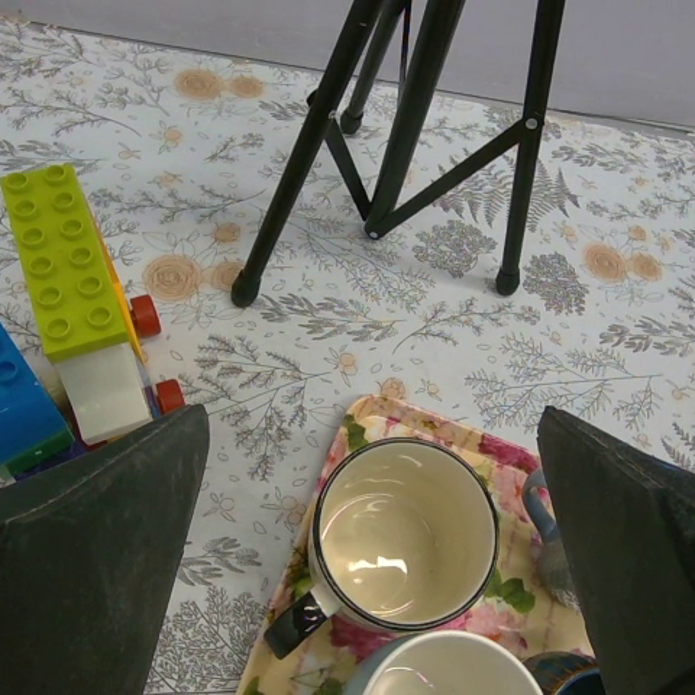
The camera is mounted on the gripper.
Operator: Would the test x > width / 2 evaluate to true for the tray at <517, 614>?
a. no
b. yes
Robot: b.
Operator: To put the tray at <517, 614> at the image centre by turning the camera, should the camera turn left or right?
a. left
b. right
Robot: b.
